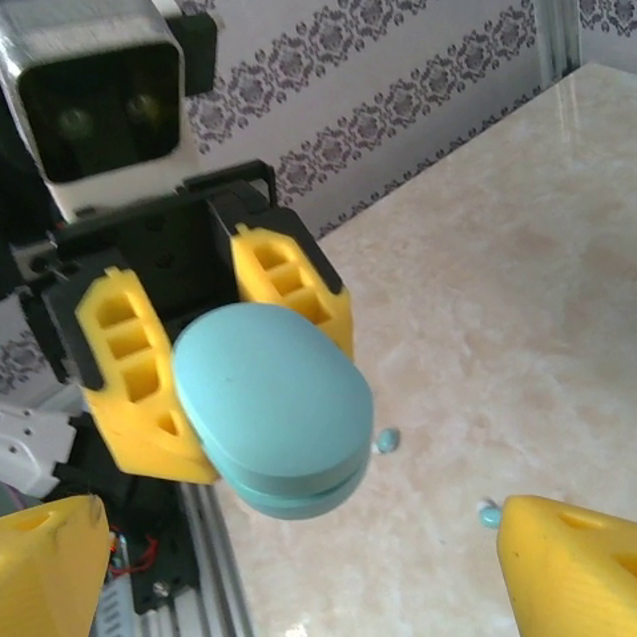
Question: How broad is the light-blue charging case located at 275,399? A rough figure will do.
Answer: roughly 4 centimeters

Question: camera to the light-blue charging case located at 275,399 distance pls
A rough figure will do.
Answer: roughly 12 centimeters

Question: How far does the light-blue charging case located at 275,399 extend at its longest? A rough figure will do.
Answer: roughly 6 centimeters

